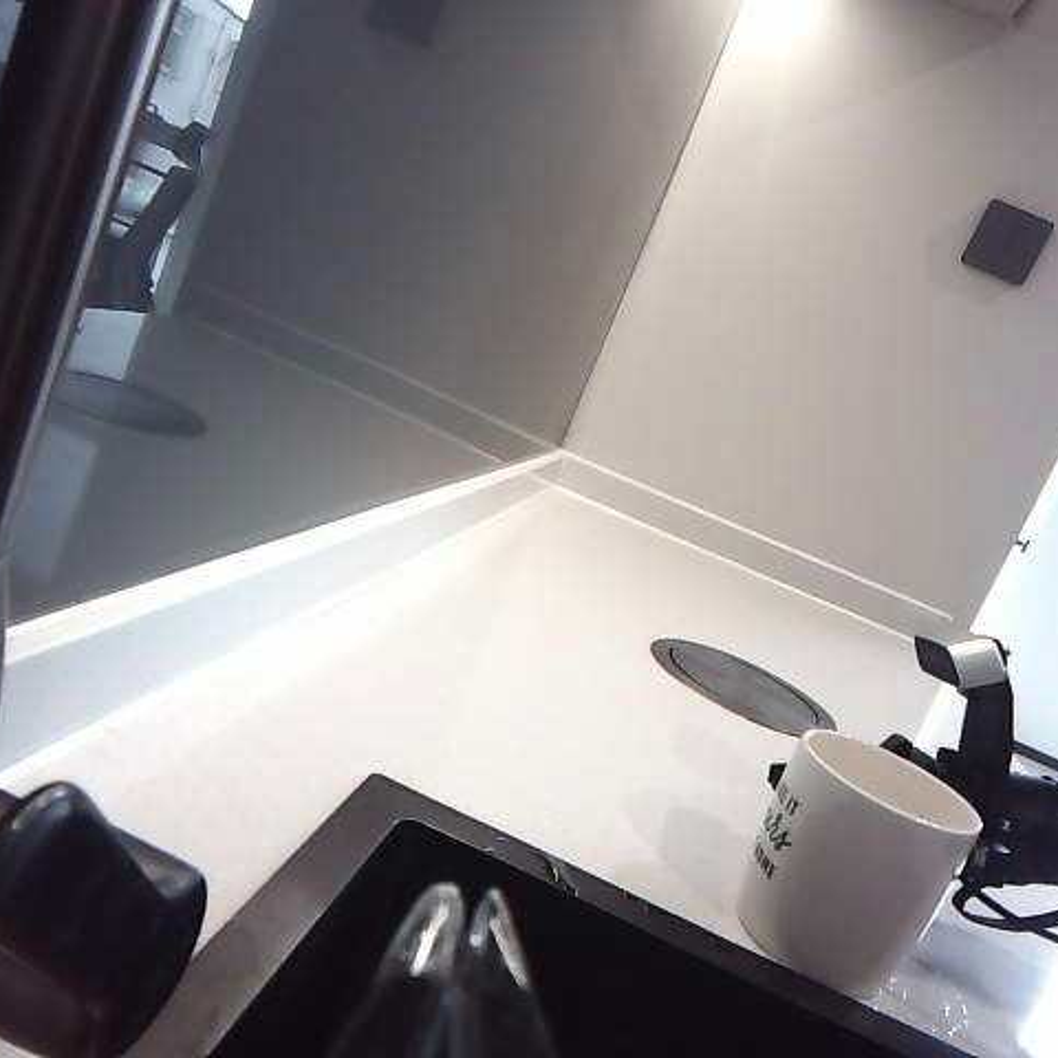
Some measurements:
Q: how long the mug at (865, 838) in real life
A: About 114 mm
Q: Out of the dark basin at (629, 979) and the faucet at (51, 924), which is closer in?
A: The faucet
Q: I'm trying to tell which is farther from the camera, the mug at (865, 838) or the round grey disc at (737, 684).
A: The round grey disc
